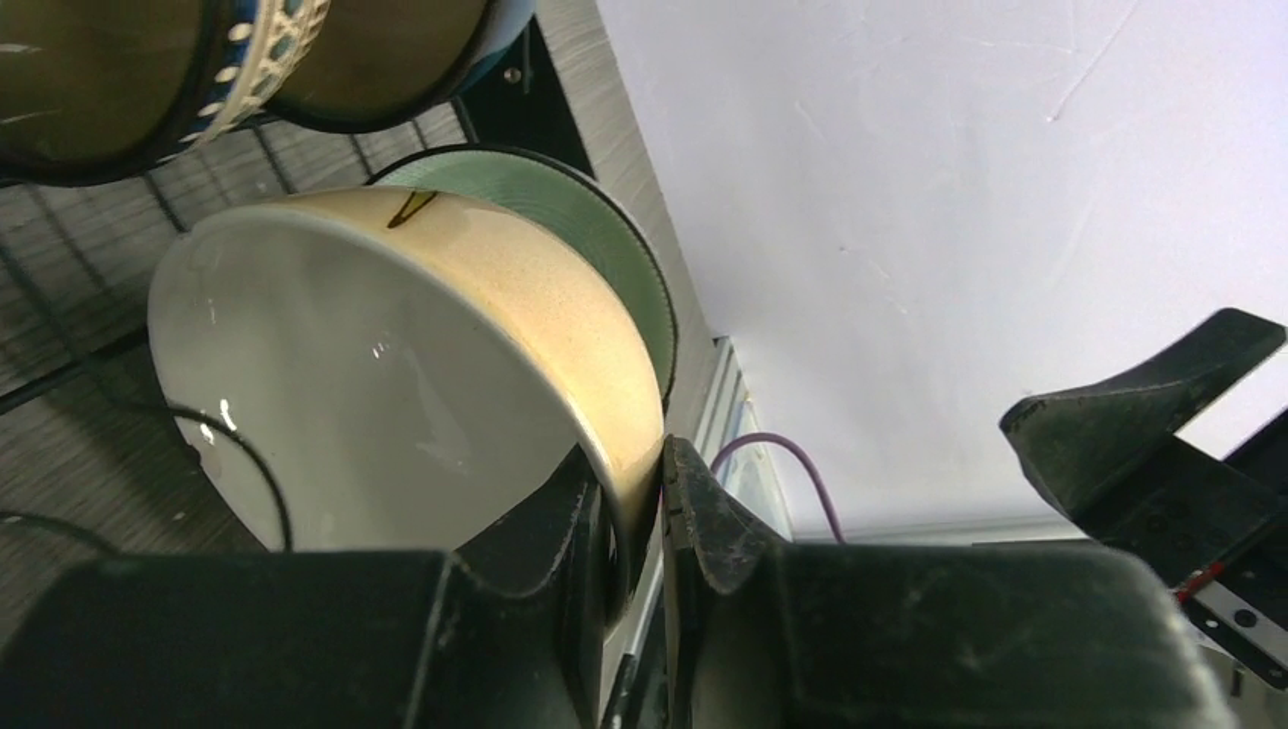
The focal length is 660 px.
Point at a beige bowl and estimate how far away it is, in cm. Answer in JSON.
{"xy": [391, 330], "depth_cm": 15.8}
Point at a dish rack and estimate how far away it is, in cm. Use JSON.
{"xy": [101, 470], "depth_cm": 15.4}
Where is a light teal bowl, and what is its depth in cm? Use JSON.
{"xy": [512, 178], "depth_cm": 17.6}
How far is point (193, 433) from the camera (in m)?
0.15
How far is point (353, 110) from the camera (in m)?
0.17
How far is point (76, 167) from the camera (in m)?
0.11
